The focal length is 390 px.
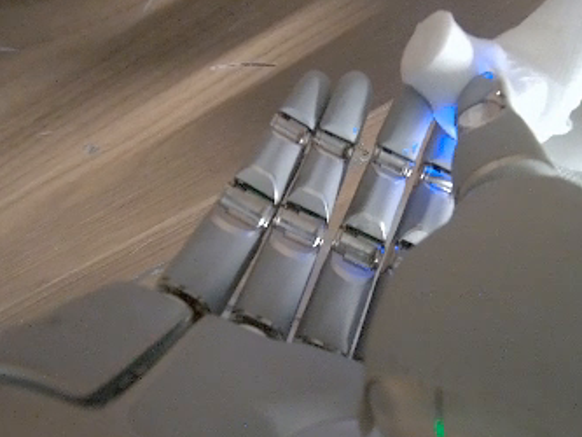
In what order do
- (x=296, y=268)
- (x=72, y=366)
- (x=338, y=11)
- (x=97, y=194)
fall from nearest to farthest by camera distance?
(x=72, y=366) < (x=296, y=268) < (x=338, y=11) < (x=97, y=194)

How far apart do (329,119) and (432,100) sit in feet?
0.11

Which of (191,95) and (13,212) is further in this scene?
(13,212)

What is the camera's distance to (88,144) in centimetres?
24.1

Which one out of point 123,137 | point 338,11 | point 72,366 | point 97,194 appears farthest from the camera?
point 97,194

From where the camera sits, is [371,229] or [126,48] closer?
[371,229]

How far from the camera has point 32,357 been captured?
6.2cm

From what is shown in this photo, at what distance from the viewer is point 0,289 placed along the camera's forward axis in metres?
0.36

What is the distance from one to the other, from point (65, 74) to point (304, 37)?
0.12 metres

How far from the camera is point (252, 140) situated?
0.30 m

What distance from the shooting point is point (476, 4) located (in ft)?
0.84

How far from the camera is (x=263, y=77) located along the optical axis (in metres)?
0.24

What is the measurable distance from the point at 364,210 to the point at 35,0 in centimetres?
14.4

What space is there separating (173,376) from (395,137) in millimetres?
92

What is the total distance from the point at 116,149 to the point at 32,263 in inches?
5.85

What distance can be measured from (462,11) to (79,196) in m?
0.28

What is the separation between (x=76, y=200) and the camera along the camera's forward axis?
11.15 inches

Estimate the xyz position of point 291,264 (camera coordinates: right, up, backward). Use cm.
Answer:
(0.1, -1.2, -10.4)

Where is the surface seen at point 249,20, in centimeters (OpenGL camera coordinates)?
(-1.9, 8.9, -20.4)

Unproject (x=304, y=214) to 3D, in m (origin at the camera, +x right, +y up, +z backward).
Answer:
(0.005, 0.001, -0.111)

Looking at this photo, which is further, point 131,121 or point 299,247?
point 131,121

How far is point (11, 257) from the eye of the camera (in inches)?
12.48

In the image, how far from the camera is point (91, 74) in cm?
20.0
